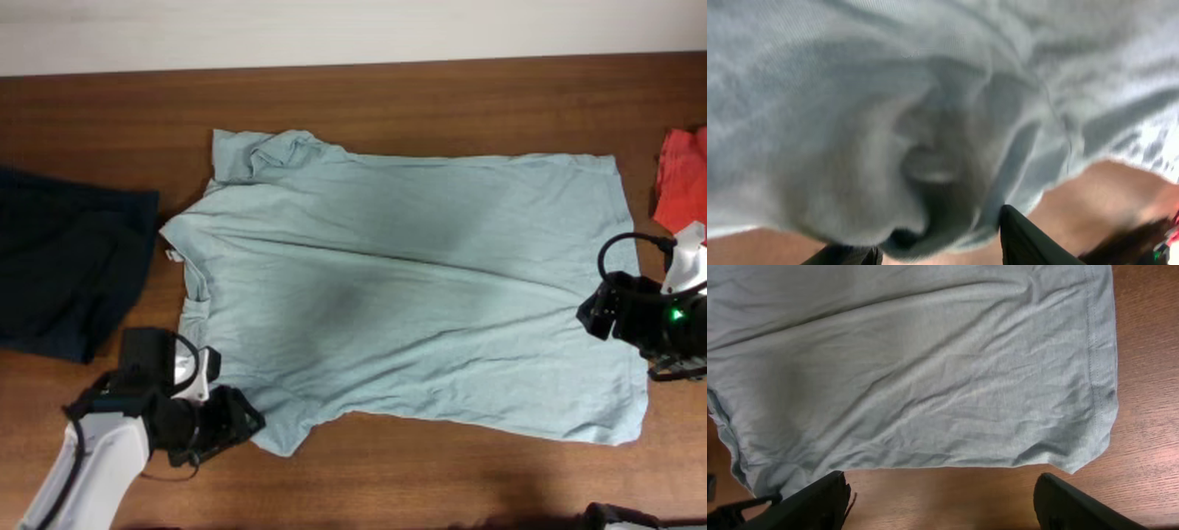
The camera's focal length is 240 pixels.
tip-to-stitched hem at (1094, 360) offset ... right by 15.4 centimetres, up by 0.4 centimetres, forward by 16.3 centimetres
